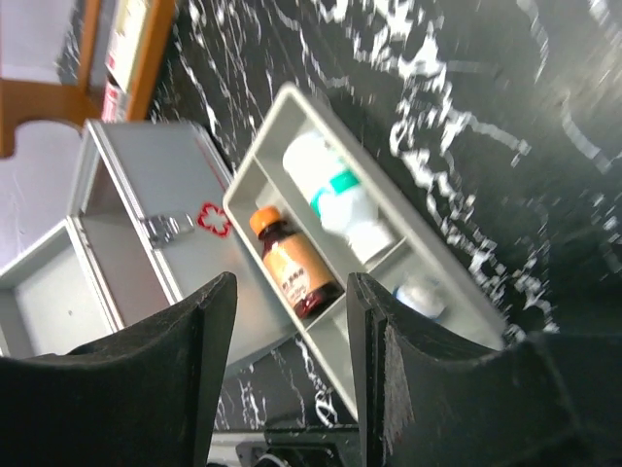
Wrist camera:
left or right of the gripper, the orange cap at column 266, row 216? left
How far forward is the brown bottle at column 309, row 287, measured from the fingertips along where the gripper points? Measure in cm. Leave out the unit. 7.9
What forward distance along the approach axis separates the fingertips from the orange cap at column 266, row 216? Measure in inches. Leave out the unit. 5.7
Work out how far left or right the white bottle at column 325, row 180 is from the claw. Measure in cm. right by 1.9
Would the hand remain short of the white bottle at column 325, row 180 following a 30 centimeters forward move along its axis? no
